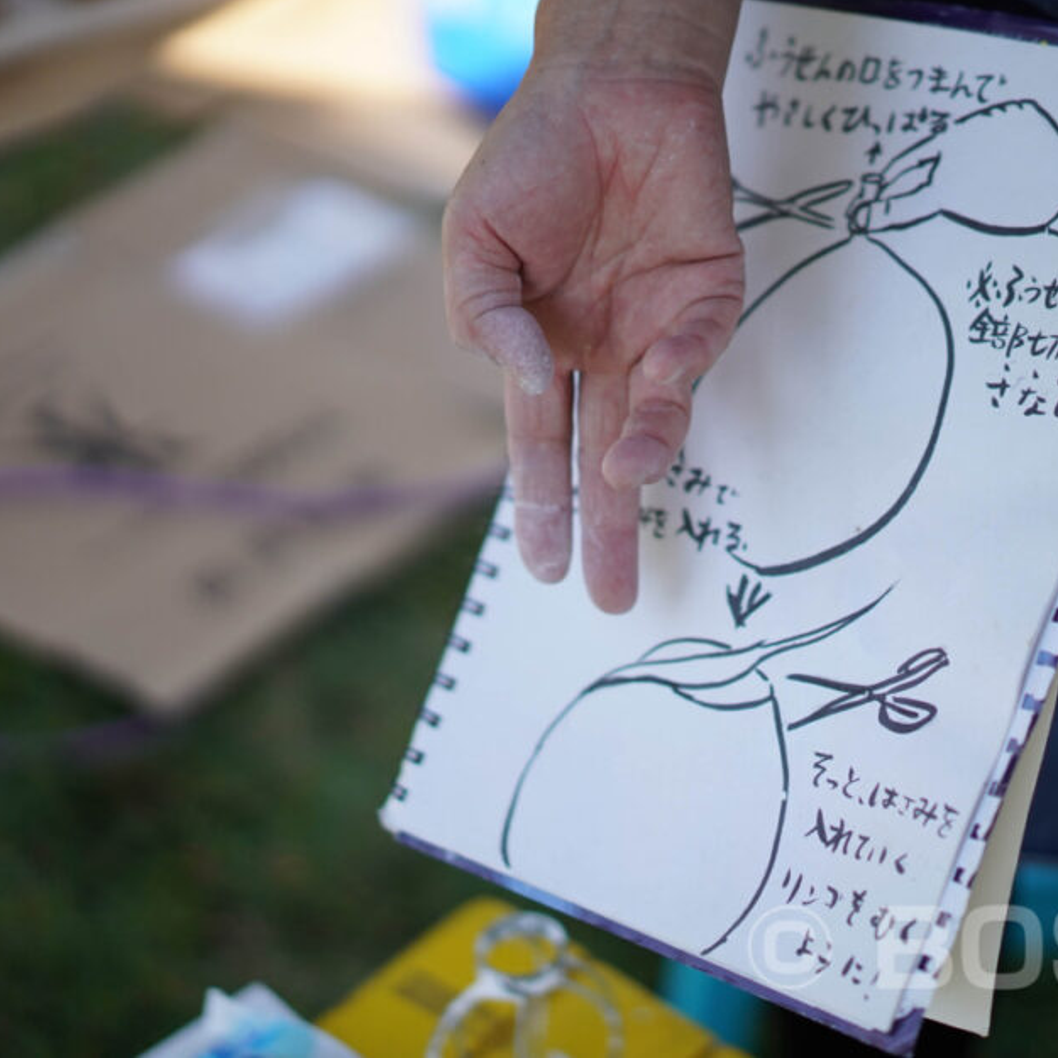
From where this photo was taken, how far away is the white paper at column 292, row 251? roughly 1487 millimetres
